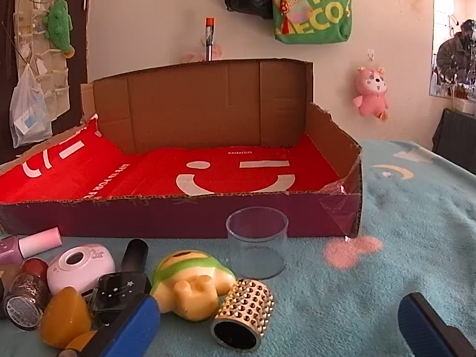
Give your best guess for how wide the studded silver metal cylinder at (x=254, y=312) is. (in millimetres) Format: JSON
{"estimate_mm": 24}
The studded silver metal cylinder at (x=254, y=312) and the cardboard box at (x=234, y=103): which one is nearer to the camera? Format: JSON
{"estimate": "studded silver metal cylinder"}
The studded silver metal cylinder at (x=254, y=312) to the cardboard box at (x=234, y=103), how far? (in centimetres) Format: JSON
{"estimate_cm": 36}
